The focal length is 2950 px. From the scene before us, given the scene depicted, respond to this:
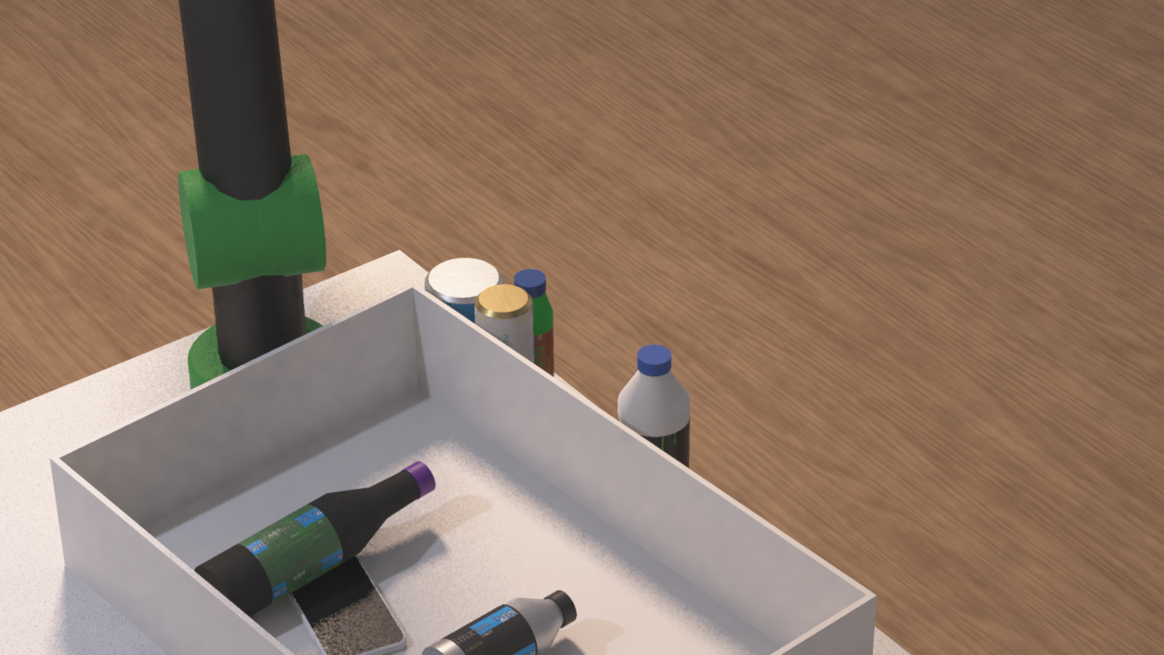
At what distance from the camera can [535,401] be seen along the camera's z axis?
8.719 feet

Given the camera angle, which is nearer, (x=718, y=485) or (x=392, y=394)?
(x=392, y=394)

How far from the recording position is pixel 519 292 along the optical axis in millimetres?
2713

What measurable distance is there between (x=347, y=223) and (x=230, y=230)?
2.014 meters

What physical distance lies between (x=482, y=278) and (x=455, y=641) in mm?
459

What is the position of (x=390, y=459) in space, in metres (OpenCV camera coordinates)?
(-0.177, 0.122, 2.723)

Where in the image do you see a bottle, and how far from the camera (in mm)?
(310, 540), 2535 mm

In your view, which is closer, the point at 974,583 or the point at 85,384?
the point at 85,384

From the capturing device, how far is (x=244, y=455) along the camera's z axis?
2.692m

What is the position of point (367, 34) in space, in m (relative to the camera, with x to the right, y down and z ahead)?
(-0.375, -0.514, 5.170)

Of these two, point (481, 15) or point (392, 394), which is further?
point (481, 15)

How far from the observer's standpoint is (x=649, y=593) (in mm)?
2566

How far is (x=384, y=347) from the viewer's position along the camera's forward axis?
2756 mm

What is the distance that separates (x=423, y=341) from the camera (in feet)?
9.084

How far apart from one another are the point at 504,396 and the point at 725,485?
1.462 m

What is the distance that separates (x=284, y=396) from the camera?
269.4 cm

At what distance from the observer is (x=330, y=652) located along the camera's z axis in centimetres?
249.3

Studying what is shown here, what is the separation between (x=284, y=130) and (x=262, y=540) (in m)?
0.393
